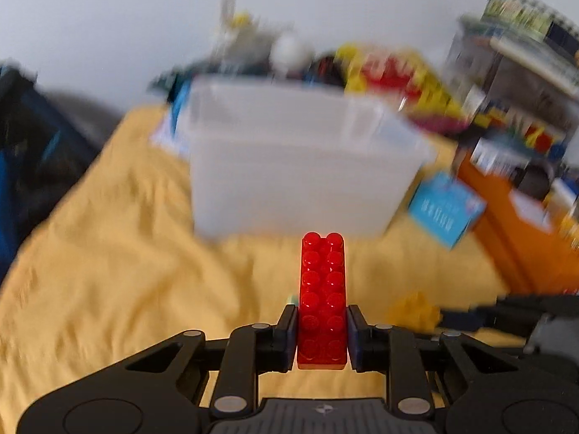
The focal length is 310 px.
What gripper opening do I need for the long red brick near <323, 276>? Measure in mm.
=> It's about 22 mm across.
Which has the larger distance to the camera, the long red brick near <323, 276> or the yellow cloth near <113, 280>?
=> It's the yellow cloth.
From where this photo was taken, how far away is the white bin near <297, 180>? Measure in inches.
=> The depth is 12.0 in.
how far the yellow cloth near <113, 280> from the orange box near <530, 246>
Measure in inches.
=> roughly 20.4 in
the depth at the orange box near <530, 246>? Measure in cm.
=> Its depth is about 37.4 cm.
